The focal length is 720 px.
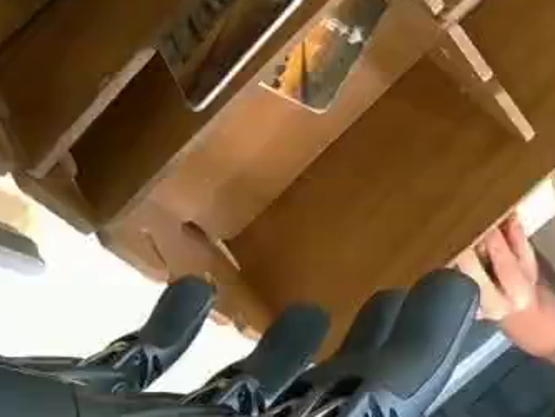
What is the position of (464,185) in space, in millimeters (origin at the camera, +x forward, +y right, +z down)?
(216, 56, -7)

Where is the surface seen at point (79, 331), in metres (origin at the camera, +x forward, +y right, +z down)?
(0.358, -0.098, 0.061)

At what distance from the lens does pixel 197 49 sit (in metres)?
0.15

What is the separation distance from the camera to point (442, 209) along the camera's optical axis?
0.22 m

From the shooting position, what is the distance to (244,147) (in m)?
0.23

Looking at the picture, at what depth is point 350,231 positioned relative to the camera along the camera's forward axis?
22.8 centimetres

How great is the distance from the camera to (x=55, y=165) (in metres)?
0.18

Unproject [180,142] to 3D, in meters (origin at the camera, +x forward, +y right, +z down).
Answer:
(0.176, -0.023, -0.016)

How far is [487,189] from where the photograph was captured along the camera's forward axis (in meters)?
0.21

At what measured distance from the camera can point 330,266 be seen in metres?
0.23

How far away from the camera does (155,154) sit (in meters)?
0.18

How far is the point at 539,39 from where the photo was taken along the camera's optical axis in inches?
8.69

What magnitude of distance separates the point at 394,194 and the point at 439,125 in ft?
0.08
